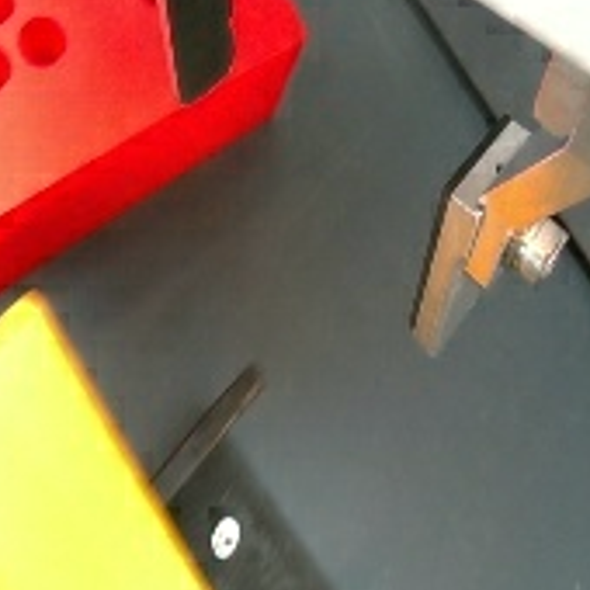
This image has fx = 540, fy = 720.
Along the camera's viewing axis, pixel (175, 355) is 9.0 in out.
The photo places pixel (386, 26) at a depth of 12.2 in.
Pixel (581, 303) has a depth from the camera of 12.3 in.
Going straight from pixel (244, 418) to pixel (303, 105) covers 4.9 in.
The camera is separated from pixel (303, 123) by 10.9 in.
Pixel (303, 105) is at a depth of 11.0 in.
